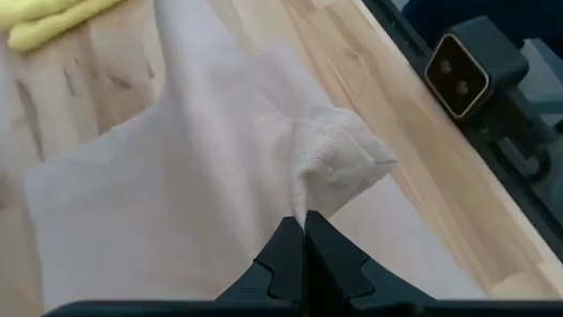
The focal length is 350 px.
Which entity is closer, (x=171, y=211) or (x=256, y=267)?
(x=256, y=267)

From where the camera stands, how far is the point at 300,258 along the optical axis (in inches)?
2.97

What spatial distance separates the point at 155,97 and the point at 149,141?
41 millimetres

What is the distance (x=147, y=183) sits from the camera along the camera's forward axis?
25.1 cm

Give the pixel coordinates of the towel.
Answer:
(321,177)

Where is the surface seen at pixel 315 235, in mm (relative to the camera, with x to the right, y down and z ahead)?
(9, 20, 90)

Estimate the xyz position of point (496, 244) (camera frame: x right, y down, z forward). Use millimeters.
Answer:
(129, 52, 210)

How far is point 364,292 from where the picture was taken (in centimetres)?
6.1

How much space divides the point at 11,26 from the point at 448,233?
40.5 cm

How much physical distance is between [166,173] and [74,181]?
0.246 ft

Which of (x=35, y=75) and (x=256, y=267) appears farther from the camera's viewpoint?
(x=35, y=75)

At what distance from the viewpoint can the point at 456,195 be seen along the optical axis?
0.738 feet

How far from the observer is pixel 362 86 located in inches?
10.57

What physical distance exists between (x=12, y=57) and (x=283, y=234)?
36.7cm

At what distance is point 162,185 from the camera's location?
0.249 meters

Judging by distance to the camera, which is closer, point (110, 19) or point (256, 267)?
point (256, 267)

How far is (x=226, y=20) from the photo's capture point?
0.313 m

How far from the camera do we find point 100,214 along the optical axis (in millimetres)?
244
